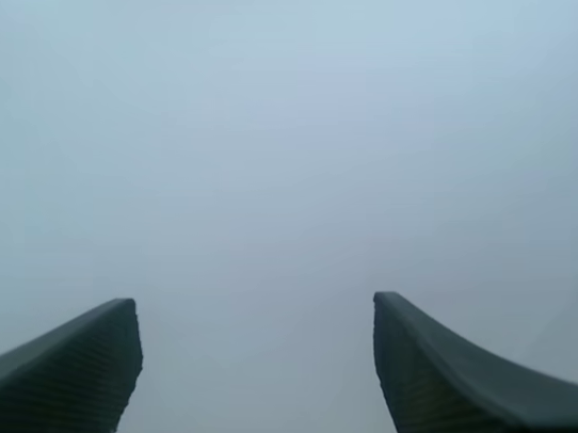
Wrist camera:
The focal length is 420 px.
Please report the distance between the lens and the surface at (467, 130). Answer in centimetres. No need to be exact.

40cm.

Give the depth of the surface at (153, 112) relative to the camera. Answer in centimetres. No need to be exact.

38cm.

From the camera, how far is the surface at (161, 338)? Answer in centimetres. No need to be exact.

40cm.

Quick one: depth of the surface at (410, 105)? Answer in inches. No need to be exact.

15in.

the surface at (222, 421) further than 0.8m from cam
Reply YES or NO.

NO.

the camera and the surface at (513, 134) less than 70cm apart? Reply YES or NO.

YES.

